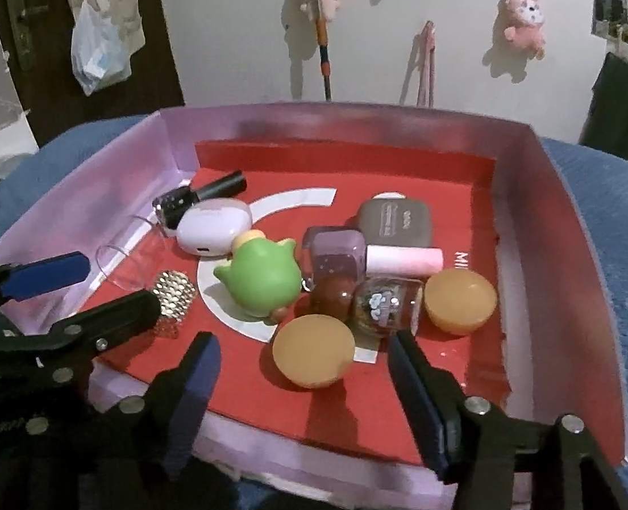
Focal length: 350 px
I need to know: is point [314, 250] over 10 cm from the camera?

Yes

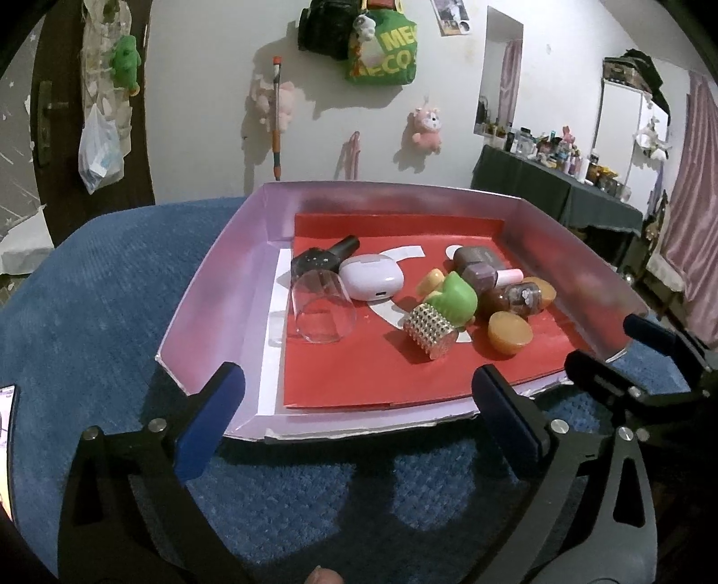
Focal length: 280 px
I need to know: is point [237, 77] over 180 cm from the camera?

No

